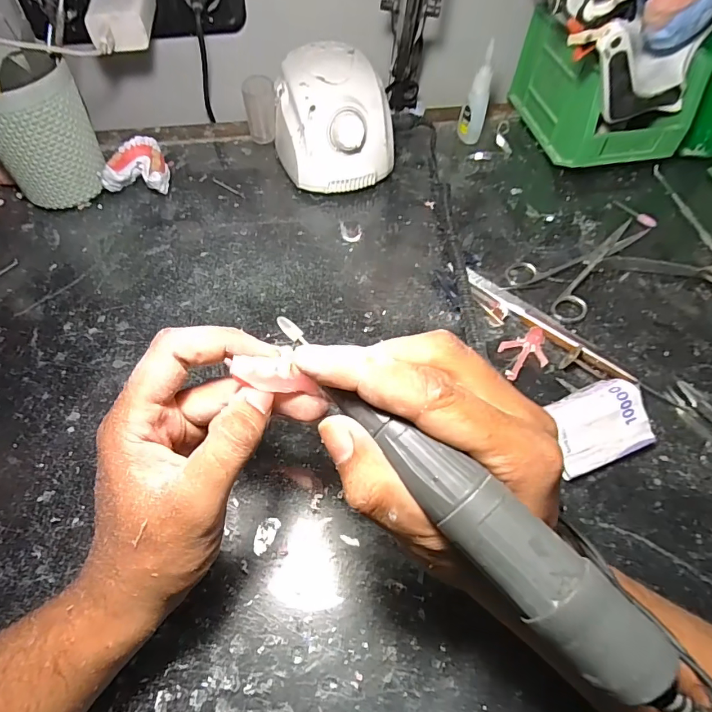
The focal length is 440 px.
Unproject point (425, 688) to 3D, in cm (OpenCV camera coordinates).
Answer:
(3.7, 18.1, 22.1)

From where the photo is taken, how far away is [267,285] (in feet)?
1.291

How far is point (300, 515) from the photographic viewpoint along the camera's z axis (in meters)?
0.271

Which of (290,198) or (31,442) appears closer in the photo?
(31,442)

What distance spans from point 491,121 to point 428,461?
1.716ft

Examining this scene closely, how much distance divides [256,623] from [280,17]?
0.588 metres

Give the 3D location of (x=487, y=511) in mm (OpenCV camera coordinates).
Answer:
(41, 52, 143)

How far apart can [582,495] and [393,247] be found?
25.8 cm

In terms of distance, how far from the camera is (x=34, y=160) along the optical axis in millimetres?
387

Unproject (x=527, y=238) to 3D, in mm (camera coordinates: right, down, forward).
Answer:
(152, -102, 444)

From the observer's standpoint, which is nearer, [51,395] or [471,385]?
[471,385]

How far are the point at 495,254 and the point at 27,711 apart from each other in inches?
17.49

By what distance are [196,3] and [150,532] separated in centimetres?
48.8

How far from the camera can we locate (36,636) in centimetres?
16.1

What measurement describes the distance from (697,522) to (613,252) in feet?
0.786

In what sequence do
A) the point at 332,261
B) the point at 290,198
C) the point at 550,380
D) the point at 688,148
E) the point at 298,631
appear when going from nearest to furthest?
1. the point at 298,631
2. the point at 550,380
3. the point at 332,261
4. the point at 290,198
5. the point at 688,148

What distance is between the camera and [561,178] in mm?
502

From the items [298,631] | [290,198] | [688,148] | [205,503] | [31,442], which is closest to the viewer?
[205,503]

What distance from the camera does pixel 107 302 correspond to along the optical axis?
36.7cm

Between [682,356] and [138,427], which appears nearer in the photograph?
[138,427]

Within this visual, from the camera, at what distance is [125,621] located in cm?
16.7

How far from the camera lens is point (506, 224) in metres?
0.453

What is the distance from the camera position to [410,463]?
0.152 meters
